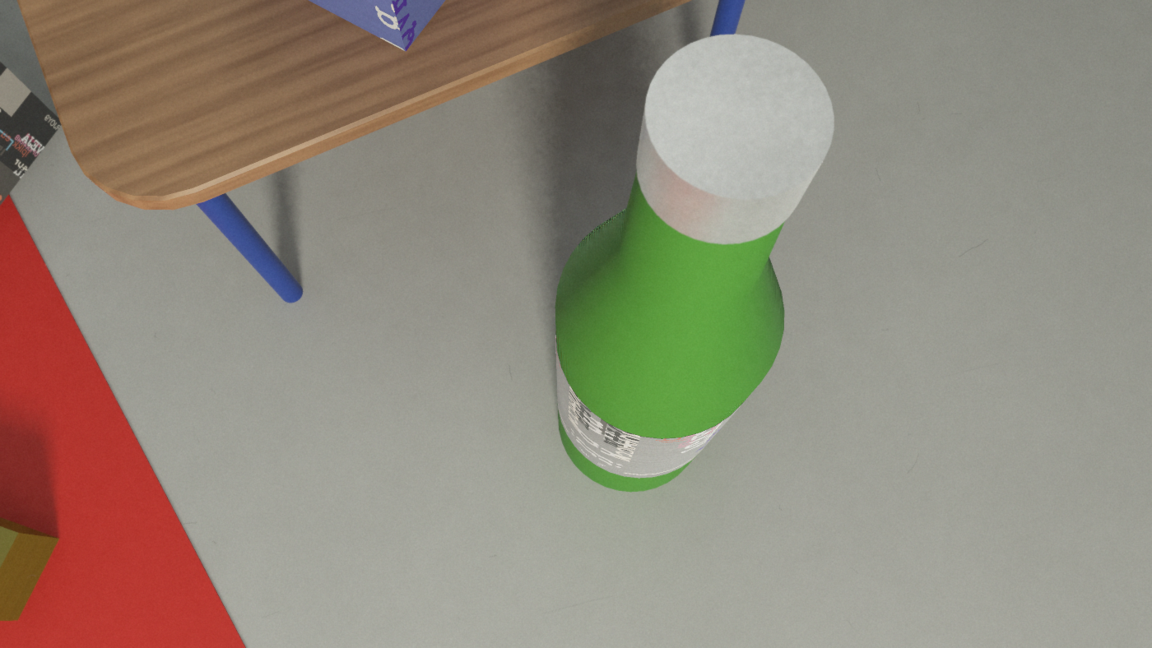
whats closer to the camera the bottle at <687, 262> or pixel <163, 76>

The bottle at <687, 262>

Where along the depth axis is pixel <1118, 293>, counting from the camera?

Approximately 376mm

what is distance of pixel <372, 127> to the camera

Approximately 259mm

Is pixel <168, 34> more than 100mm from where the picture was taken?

Yes

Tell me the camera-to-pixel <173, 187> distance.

Approximately 247mm

